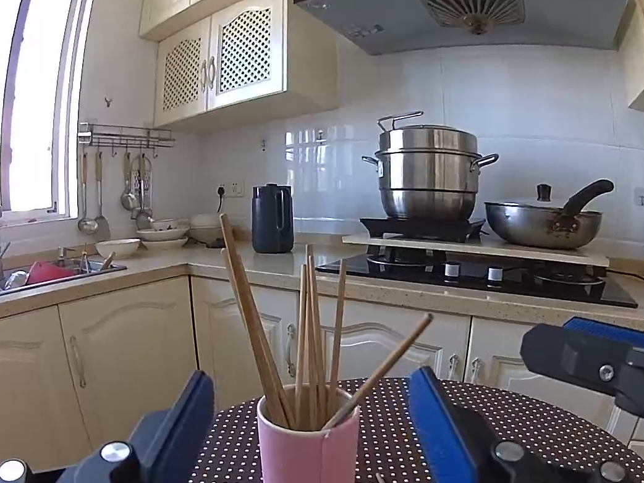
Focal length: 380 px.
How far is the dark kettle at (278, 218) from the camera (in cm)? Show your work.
Real span ≈ 14.2 cm
Endpoints: (251, 218), (293, 218)
Apparent span = 293 - 251 = 42 px
Distance from the camera = focal length · real span / apparent span = 380 · 14.2 / 42 = 128.5 cm
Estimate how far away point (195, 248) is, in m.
1.453
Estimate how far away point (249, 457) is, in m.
0.380
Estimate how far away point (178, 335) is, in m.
1.109
